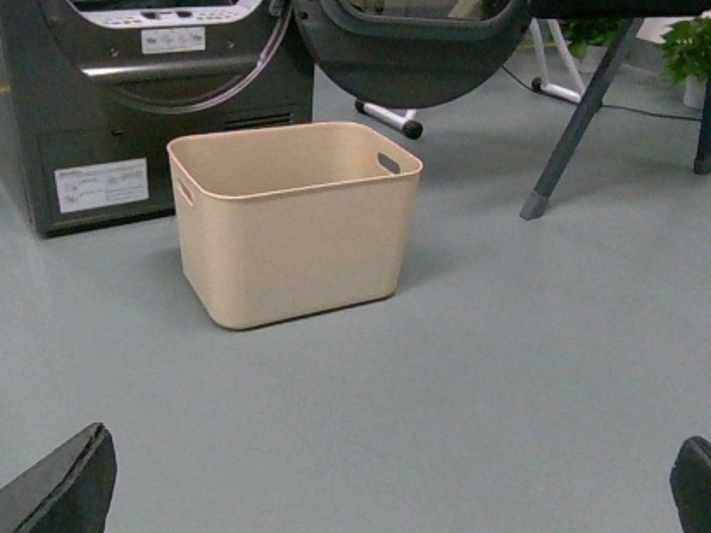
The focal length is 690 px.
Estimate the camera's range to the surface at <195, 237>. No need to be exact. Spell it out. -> one hundred seven centimetres
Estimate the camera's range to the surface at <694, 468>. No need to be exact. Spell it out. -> ten centimetres
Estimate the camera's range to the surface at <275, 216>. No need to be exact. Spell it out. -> one hundred two centimetres
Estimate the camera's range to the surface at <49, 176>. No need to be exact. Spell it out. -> one hundred twenty-two centimetres
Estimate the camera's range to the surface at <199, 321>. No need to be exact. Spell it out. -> one hundred twelve centimetres
